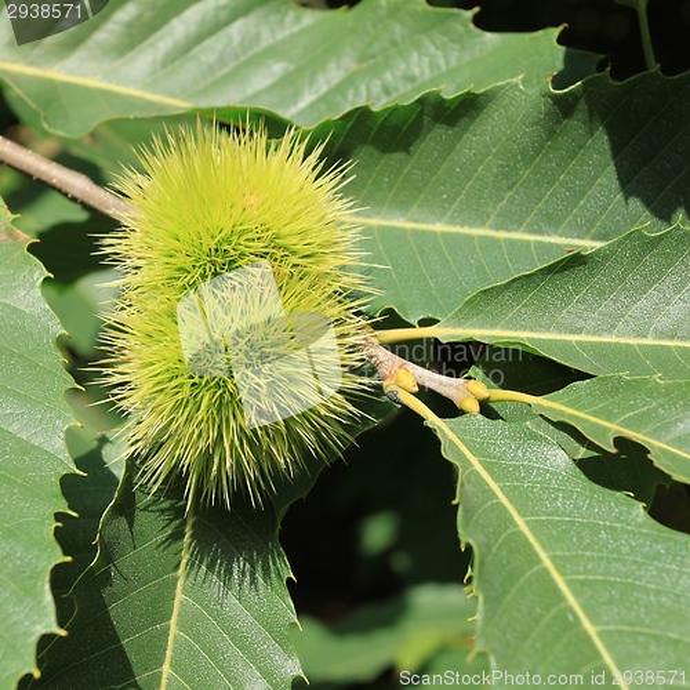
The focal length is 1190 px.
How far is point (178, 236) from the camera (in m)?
0.26
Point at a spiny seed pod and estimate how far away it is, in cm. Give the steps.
Pixel: (233, 312)
Endpoints: (228, 503), (239, 133)
Size in the image = √((239 - 228)² + (503 - 133)²) = 370 px
Physical size ≈ 8.1 cm
Distance from the camera = focal length × physical size / size in the image = 1190 × 8.1 / 370 = 26.1 cm
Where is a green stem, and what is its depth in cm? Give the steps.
Pixel: (411, 334)
Endpoints: (377, 337), (456, 330)
Size in the image = √((456 - 377)² + (337 - 330)²) = 79 px
Physical size ≈ 1.8 cm
Distance from the camera = focal length × physical size / size in the image = 1190 × 1.8 / 79 = 27.1 cm
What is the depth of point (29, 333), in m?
0.27
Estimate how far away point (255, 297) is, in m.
0.26
